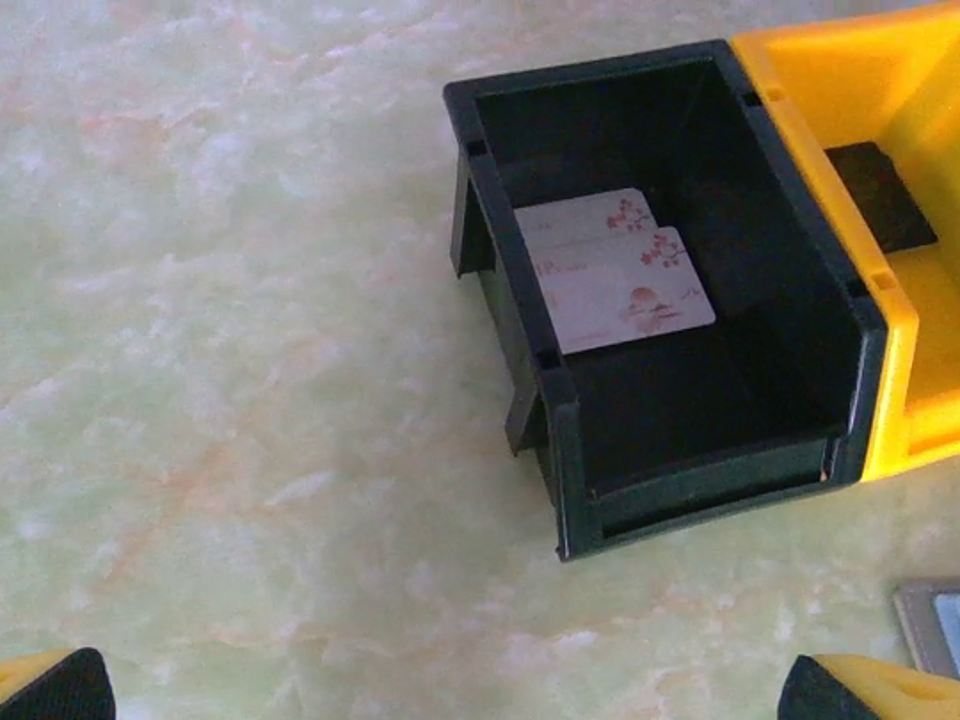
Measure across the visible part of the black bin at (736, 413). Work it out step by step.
Real size ≈ 18.2 cm
Opposite edges: (606, 60), (728, 511)
Size in the image = √((728 - 606)² + (511 - 60)²) = 467 px
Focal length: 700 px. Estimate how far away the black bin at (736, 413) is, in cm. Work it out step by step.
Depth = focal length · real size / size in the image = 700 · 18.2 / 467 = 27.3 cm
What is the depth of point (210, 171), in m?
0.348
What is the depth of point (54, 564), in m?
0.273
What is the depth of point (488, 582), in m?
0.275
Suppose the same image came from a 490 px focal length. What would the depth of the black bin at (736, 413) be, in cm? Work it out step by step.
Depth = focal length · real size / size in the image = 490 · 18.2 / 467 = 19.1 cm
